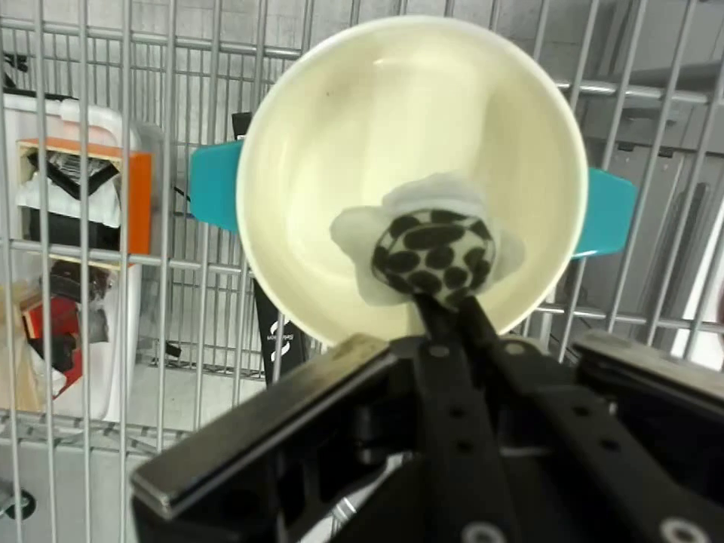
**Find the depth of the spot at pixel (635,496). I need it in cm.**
Approximately 7.7 cm

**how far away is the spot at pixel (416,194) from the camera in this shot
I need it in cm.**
Approximately 16.1 cm

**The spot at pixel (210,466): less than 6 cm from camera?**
Nope

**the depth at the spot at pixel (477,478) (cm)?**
Approximately 7.8 cm

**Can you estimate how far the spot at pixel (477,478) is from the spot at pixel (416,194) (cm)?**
Approximately 9.8 cm

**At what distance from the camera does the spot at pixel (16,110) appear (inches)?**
Approximately 27.0 in

